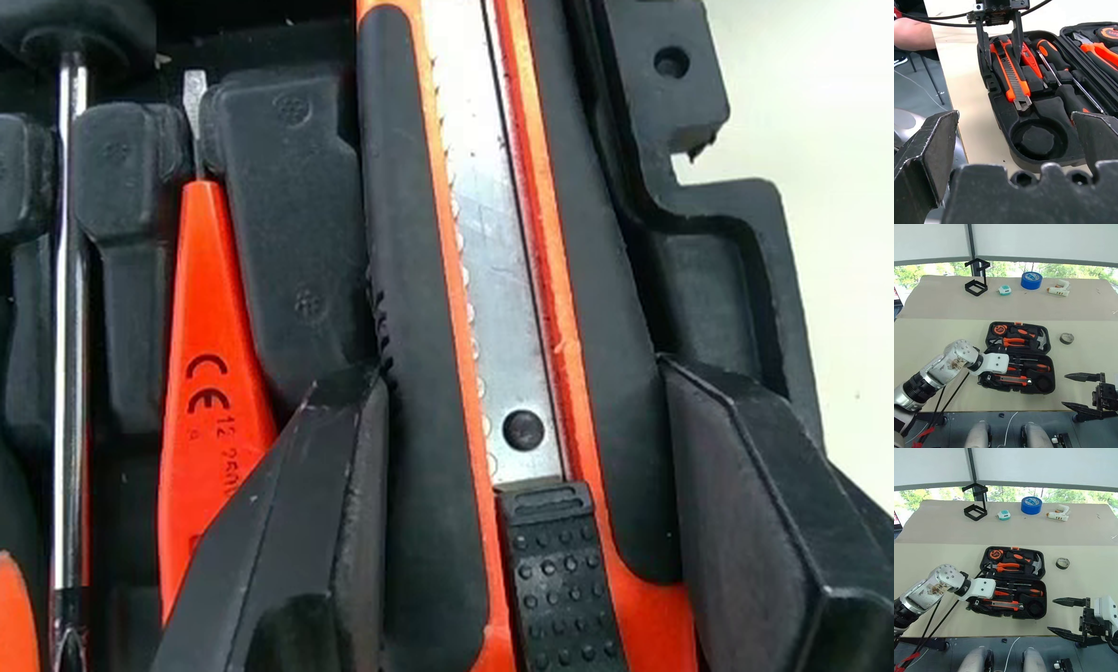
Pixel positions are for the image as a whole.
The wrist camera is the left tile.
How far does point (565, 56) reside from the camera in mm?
109

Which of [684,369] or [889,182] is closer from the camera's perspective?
[684,369]

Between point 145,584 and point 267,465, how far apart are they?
0.039 metres

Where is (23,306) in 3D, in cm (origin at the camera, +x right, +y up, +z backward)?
(-6.2, 0.4, -11.1)

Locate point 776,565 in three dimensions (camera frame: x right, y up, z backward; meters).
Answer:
(0.029, -0.020, -0.065)

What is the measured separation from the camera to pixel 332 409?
93 millimetres

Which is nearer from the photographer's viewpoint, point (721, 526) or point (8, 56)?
point (721, 526)

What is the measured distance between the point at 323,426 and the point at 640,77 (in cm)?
6.3

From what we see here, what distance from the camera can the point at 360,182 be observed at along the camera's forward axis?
109 millimetres

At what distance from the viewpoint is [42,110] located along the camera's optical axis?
125 mm

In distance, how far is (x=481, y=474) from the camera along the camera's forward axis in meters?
0.098

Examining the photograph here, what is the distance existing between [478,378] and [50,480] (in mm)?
64

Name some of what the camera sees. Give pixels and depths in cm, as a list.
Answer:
- utility knife [514, 323]: 11.1 cm
- tester pen [214, 344]: 10.5 cm

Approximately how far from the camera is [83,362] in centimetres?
10.8

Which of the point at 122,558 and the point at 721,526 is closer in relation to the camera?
the point at 721,526

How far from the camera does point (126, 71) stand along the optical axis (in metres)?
0.124

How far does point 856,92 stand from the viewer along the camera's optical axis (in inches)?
5.18

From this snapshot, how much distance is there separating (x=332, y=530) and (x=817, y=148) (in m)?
0.109
